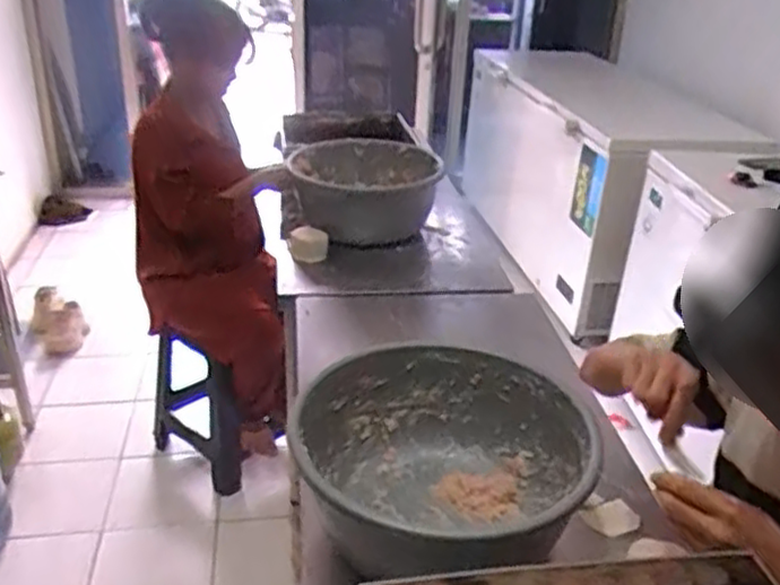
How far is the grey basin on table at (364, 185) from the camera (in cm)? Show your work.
Opposite edges: (286, 166), (444, 166)
Actual span ≈ 39.1 cm
Span in pixels = 444 - 286 = 158 px
Focal length ≈ 770 px
Distance from the camera = focal length · actual span / span in pixels = 770 · 39.1 / 158 = 190.6 cm
